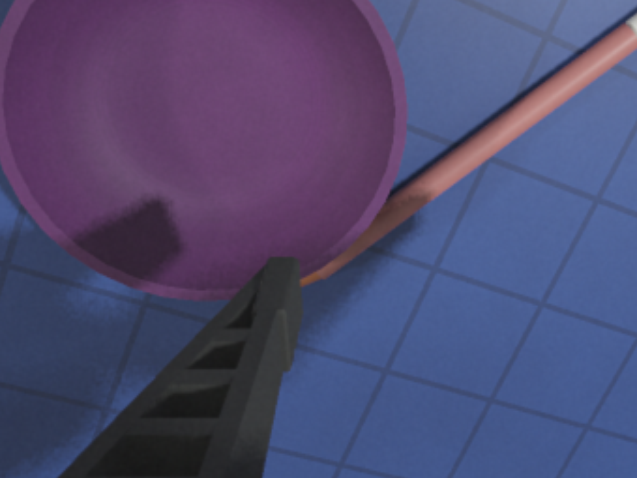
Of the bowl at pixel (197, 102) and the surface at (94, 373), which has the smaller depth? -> Pretty sure it's the bowl at pixel (197, 102).
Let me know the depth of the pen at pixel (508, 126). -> Close to 21.1 centimeters.
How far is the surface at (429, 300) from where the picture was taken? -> Somewhere near 24.0 centimeters.
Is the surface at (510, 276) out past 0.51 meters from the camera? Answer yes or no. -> no
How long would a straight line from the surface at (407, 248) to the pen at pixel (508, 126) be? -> Close to 4.6 centimeters.
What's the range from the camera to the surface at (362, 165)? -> 20.5 centimeters from the camera.
